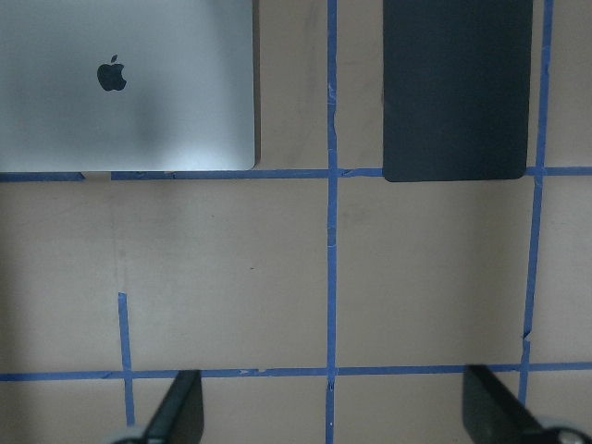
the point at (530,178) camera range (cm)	49.5
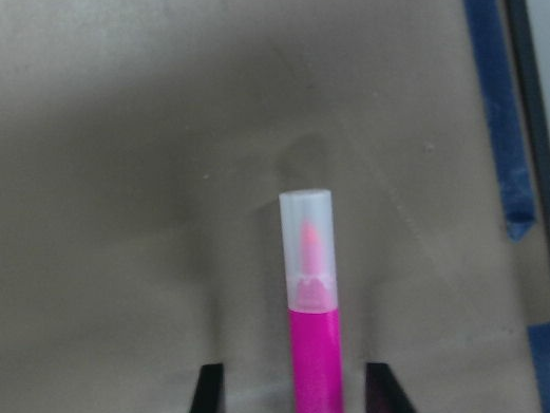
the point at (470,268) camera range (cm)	17.6
